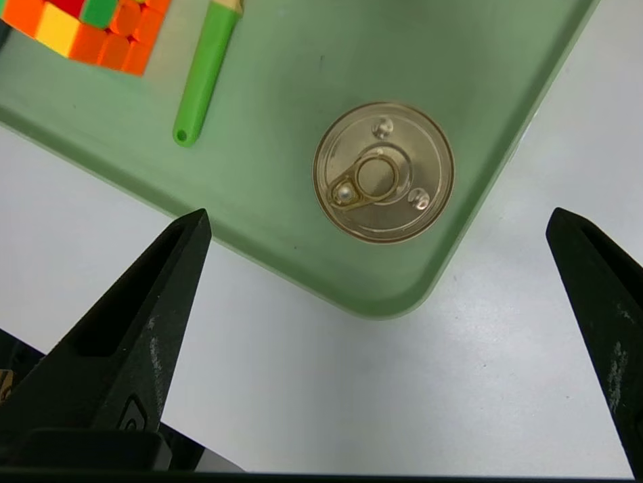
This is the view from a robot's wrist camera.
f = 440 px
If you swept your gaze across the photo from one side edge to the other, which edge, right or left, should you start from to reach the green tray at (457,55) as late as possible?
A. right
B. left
B
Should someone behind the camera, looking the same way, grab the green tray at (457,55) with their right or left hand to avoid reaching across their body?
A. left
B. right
B
